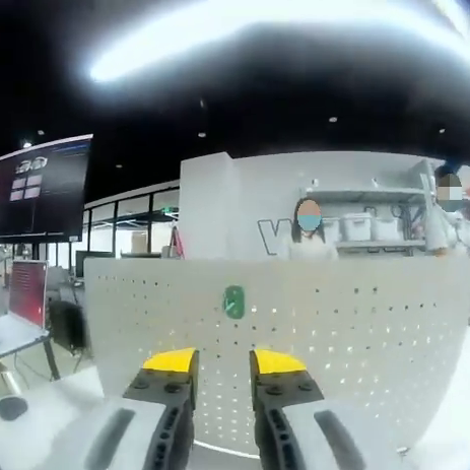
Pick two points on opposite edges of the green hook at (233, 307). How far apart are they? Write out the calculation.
Real size ≈ 4.5 cm
Edges: (233, 285), (233, 319)
Size in the image = 319 - 285 = 34 px
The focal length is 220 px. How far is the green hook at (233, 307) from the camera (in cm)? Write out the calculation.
Depth = focal length · real size / size in the image = 220 · 4.5 / 34 = 29.1 cm
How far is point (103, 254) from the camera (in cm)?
271.9
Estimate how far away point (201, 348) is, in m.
0.290
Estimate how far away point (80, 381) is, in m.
0.445
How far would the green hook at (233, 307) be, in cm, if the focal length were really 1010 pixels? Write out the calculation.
Depth = focal length · real size / size in the image = 1010 · 4.5 / 34 = 133.7 cm
